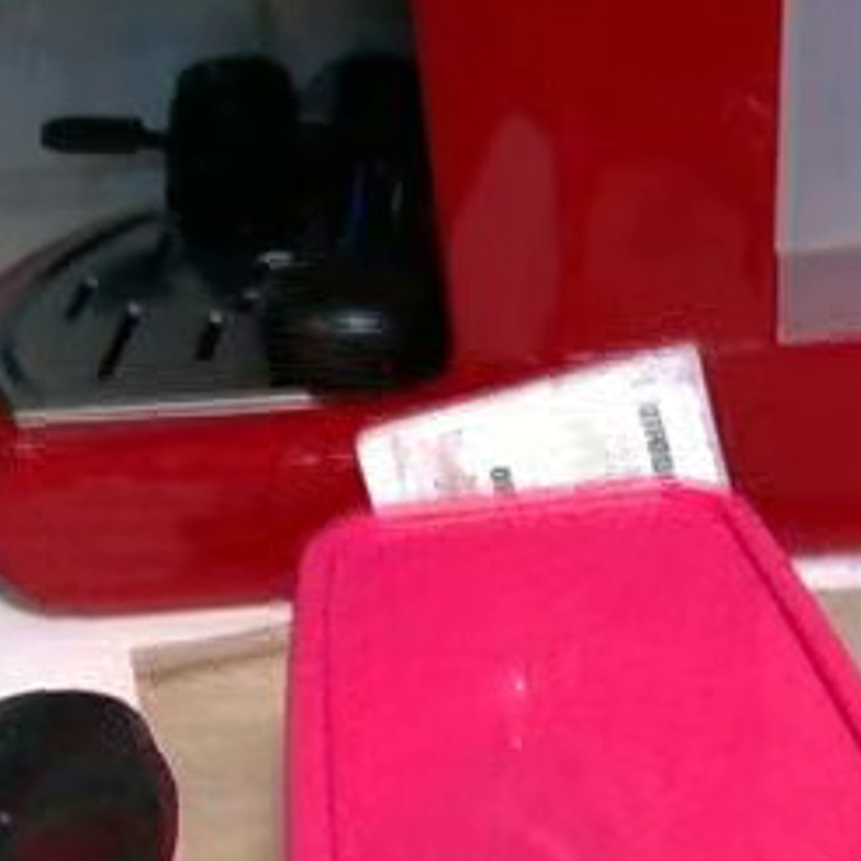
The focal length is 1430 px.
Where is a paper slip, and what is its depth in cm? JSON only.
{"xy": [551, 428], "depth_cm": 28.7}
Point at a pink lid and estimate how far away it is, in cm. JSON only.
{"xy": [600, 834], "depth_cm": 13.7}
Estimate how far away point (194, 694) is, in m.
0.282
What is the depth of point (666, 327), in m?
0.284
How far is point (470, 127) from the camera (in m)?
0.268
